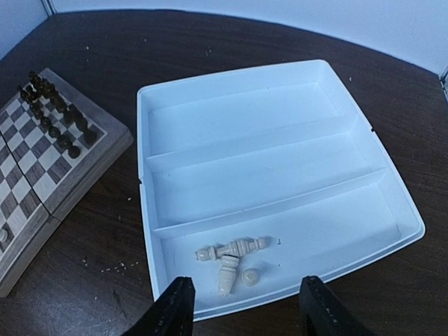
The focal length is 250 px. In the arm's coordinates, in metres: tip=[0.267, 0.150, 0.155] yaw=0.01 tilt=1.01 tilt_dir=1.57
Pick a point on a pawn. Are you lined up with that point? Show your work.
Pawn: pixel (73, 151)
Where the gripper would land if it went straight down: (245, 298)
Gap right in the image ≈ -0.206 m
Gap up in the image ≈ 0.146 m
Image right, in the arm's axes = (cos(yaw), sin(yaw)) = (cos(0.01), sin(0.01)) = (1.000, 0.010)
Image up, in the arm's axes = (-sin(yaw), cos(yaw)) = (-0.010, 1.000)
Move = gap right * image right + gap up * image up = -0.206 * (1.000, 0.010) + 0.146 * (-0.010, 1.000) = (-0.207, 0.144) m
Target = tip + move = (0.267, 0.150) + (-0.207, 0.144) = (0.060, 0.294) m
Length of the move = sqrt((-0.207)^2 + 0.144^2) = 0.252 m
Lined up (within 0.02 m)? 0.252 >= 0.02, so no
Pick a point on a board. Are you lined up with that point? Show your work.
Board: pixel (43, 182)
Where the gripper would land if it went straight down: (245, 298)
Gap right in the image ≈ -0.245 m
Gap up in the image ≈ 0.105 m
Image right, in the arm's axes = (cos(yaw), sin(yaw)) = (cos(0.01), sin(0.01)) = (1.000, 0.010)
Image up, in the arm's axes = (-sin(yaw), cos(yaw)) = (-0.010, 1.000)
Move = gap right * image right + gap up * image up = -0.245 * (1.000, 0.010) + 0.105 * (-0.010, 1.000) = (-0.246, 0.103) m
Target = tip + move = (0.267, 0.150) + (-0.246, 0.103) = (0.021, 0.253) m
Length of the move = sqrt((-0.246)^2 + 0.103^2) = 0.267 m
Lined up (within 0.02 m)? 0.267 >= 0.02, so no
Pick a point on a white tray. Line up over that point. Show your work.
White tray: pixel (267, 152)
Where the gripper would land if it went straight down: (245, 298)
Gap right in the image ≈ 0.030 m
Gap up in the image ≈ 0.164 m
Image right, in the arm's axes = (cos(yaw), sin(yaw)) = (cos(0.01), sin(0.01)) = (1.000, 0.010)
Image up, in the arm's axes = (-sin(yaw), cos(yaw)) = (-0.010, 1.000)
Move = gap right * image right + gap up * image up = 0.030 * (1.000, 0.010) + 0.164 * (-0.010, 1.000) = (0.028, 0.164) m
Target = tip + move = (0.267, 0.150) + (0.028, 0.164) = (0.295, 0.314) m
Length of the move = sqrt(0.028^2 + 0.164^2) = 0.166 m
Lined up before moving (within 0.02 m)? 0.166 >= 0.02, so no
